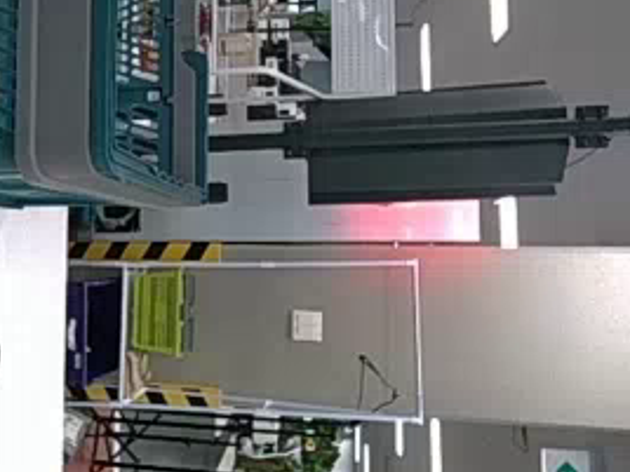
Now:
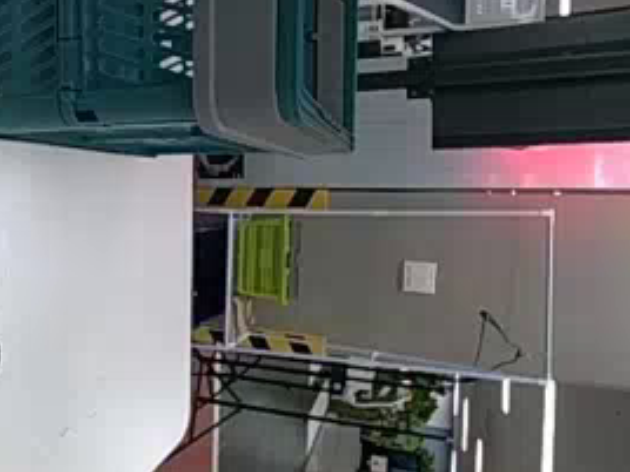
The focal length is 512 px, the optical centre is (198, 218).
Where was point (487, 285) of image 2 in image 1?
[367, 331]
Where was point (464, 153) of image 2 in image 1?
[336, 209]
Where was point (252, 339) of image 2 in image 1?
[149, 394]
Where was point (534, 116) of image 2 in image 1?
[392, 176]
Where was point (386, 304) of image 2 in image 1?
[277, 353]
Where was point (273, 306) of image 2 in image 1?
[169, 360]
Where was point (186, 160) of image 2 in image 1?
[59, 212]
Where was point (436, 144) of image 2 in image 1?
[312, 200]
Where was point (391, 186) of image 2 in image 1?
[279, 239]
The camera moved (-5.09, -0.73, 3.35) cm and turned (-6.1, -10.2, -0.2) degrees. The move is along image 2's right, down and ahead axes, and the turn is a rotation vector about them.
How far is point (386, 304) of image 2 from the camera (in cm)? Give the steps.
In image 1: (277, 353)
Lens distortion: small
Without the rotation = (277, 353) rotated by (6.1, 10.2, 0.2) degrees = (371, 301)
Shift in x = 371 − 386 = -15 px
Pixels from centre = 371 − 198 = 173 px
Depth = (focal length × move right − pixels from centre × move ahead) ÷ shift = (512 × (-5.09) − 173 × 3.35) ÷ (-15) = (-2606.08 − 579.55) ÷ (-15) = -3185.63 ÷ (-15) = 212.4 cm
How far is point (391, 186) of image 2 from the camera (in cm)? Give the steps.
In image 1: (279, 239)
Lens distortion: small
Without the rotation = (279, 239) rotated by (6.1, 10.2, 0.2) degrees = (376, 184)
Shift in x = 376 − 391 = -15 px
Pixels from centre = 376 − 198 = 178 px
Depth = (focal length × move right − pixels from centre × move ahead) ÷ shift = (512 × (-5.09) − 178 × 3.35) ÷ (-15) = (-2606.08 − 596.3) ÷ (-15) = -3202.38 ÷ (-15) = 213.5 cm
